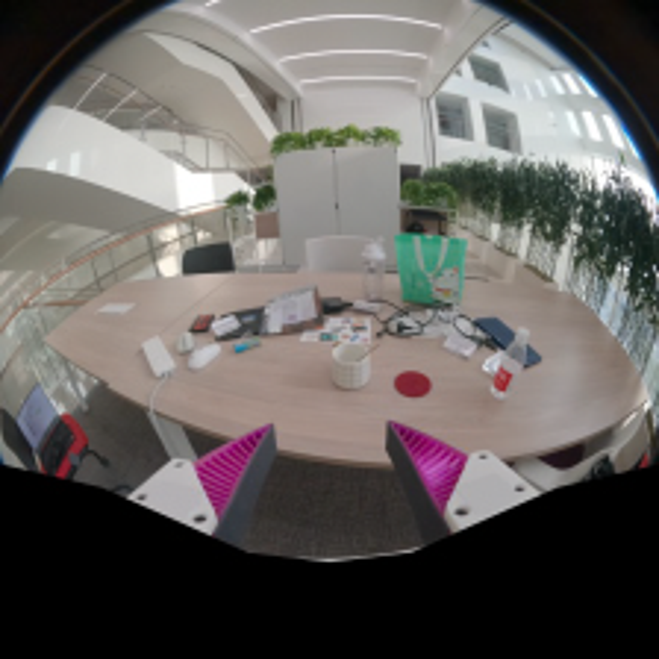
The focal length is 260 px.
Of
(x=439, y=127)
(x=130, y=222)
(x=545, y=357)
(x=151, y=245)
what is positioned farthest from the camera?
(x=439, y=127)

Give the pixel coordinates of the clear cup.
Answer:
(351, 363)

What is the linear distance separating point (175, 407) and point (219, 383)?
0.444 feet

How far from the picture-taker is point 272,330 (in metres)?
0.796

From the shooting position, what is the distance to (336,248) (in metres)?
1.400

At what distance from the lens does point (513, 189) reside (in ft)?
8.089

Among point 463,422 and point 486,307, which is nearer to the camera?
point 463,422

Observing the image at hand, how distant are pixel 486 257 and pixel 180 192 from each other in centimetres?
520.6

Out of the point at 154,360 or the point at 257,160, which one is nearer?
the point at 154,360

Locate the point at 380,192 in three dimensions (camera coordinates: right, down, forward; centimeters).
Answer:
(60.7, -164.9, 278.5)

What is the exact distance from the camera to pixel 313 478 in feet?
3.976

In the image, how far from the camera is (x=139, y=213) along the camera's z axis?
2683mm

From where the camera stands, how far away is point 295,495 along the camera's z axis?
3.668ft

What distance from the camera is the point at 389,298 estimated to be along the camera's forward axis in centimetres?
98.3

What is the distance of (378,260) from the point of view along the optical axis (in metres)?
0.867

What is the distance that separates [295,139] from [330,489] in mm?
3563

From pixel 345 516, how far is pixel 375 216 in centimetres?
305.5

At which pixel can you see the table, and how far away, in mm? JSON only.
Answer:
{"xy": [295, 407], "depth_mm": 534}

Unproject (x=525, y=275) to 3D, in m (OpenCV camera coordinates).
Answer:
(2.337, -0.638, 2.379)
